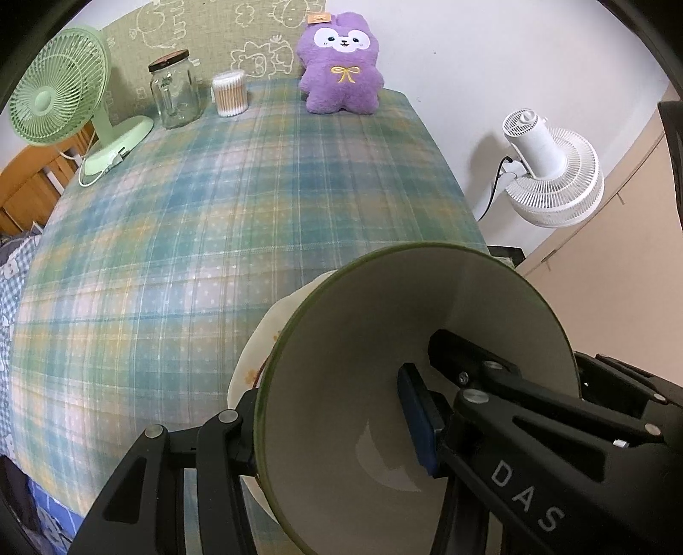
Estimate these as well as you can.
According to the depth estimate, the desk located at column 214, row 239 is 23 centimetres from the camera.
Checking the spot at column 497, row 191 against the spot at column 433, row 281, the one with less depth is the spot at column 433, row 281.
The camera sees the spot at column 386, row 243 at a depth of 25 centimetres.
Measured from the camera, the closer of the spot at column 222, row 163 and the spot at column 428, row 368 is the spot at column 428, row 368.
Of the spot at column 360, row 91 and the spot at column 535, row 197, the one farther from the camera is the spot at column 535, row 197.
